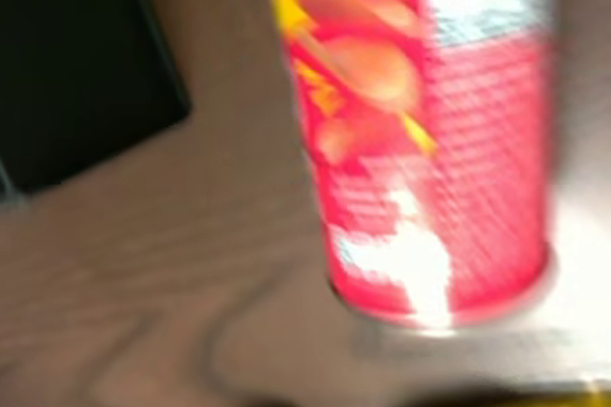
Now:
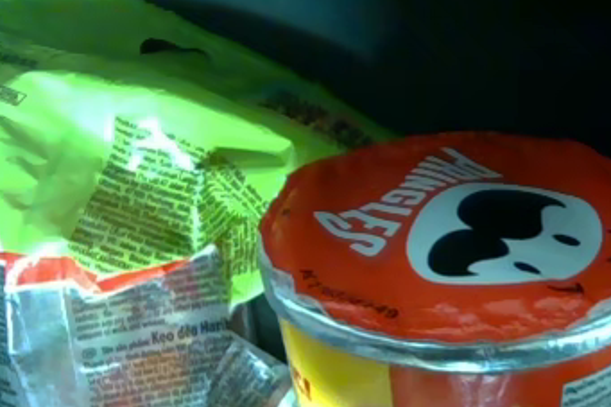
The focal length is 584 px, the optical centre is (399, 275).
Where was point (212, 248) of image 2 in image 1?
out of view
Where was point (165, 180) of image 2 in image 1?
out of view
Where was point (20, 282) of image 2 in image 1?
out of view
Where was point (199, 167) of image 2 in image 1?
out of view
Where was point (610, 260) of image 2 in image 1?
out of view
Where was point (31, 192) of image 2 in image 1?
out of view
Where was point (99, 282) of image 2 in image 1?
out of view
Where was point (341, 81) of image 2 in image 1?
out of view
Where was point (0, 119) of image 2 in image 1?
out of view
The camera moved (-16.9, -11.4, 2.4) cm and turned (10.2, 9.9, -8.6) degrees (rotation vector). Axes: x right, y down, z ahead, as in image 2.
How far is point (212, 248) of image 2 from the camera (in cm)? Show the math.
Same point in image 1: out of view, so can't triangulate
Depth ≈ 14.5 cm
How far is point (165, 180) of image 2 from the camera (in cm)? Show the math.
Same point in image 1: out of view, so can't triangulate
Depth ≈ 14.1 cm
